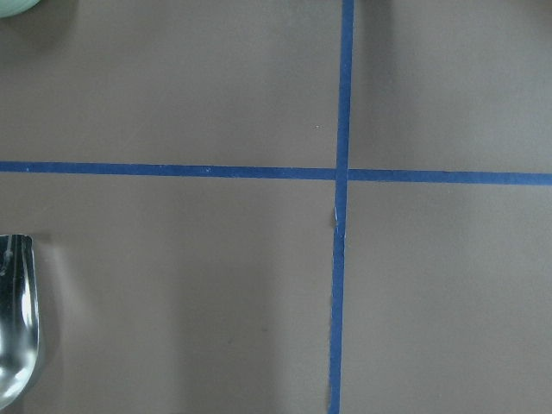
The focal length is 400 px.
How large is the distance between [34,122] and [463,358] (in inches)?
17.12

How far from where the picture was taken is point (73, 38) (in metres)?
0.36

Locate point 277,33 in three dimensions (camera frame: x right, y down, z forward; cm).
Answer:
(0.0, -15.1, 35.0)

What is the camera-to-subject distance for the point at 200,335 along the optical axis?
0.35 m

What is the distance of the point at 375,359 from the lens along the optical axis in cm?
34.2

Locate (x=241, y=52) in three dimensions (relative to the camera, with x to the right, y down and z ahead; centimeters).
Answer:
(-3.2, -13.6, 35.2)

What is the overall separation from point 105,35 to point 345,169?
0.25 metres

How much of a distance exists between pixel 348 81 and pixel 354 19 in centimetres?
5.4

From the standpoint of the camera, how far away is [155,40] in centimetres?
35.8

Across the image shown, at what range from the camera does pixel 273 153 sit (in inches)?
13.76

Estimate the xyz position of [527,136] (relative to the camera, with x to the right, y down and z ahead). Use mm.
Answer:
(210, -58, 333)

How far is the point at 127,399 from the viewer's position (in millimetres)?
359

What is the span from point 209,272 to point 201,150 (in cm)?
10.9

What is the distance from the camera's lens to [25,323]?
1.138 ft

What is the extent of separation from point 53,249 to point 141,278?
0.09m

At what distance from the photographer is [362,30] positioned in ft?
1.13

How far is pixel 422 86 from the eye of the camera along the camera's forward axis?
0.34 m

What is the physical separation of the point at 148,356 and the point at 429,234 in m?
0.27
